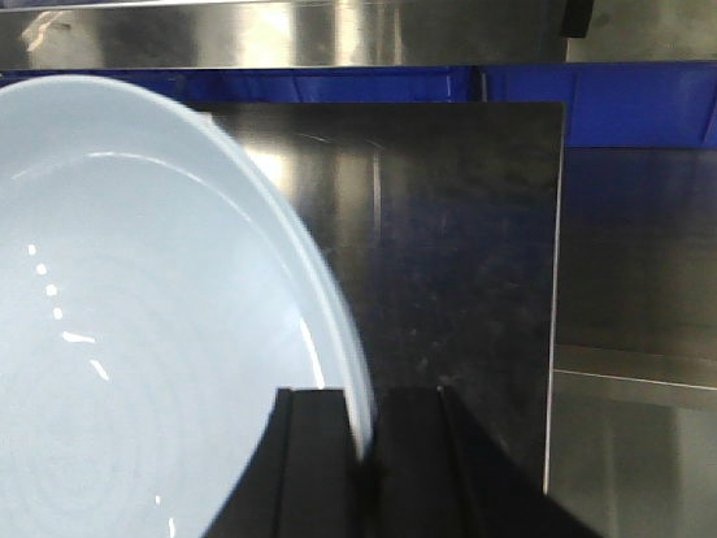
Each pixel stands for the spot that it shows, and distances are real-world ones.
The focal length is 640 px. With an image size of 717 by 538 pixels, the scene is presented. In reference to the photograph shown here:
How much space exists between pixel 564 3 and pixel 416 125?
14.7cm

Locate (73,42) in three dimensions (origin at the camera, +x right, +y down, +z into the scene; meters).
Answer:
(-0.243, -0.194, 0.553)

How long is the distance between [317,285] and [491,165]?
1.251ft

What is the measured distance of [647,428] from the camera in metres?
1.166

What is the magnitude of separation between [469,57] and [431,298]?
7.47 inches

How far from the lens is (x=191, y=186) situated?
16.0cm

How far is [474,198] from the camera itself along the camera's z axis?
0.461 m

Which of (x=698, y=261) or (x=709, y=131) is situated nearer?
(x=698, y=261)

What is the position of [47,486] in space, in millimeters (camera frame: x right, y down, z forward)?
(-80, 56, 170)

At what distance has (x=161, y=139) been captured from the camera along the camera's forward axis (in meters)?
0.156

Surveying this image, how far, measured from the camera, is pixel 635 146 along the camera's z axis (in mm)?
1057

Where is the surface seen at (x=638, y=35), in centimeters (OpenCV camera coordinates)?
(18.9, -15.7, 43.3)

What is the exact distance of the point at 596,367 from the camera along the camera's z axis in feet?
2.630

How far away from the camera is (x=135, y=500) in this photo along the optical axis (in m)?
0.162

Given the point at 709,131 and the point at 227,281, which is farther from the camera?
the point at 709,131

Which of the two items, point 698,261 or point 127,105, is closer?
point 127,105

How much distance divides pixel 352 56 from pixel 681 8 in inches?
8.97

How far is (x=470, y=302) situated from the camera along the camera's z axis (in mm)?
401

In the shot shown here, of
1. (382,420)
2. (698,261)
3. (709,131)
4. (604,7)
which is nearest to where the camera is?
(382,420)

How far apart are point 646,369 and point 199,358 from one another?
744mm

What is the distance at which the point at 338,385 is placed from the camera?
0.137m

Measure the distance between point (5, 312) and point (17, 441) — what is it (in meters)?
0.034

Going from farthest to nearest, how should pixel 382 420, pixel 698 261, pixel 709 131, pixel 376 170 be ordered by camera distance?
pixel 709 131 > pixel 698 261 > pixel 376 170 > pixel 382 420
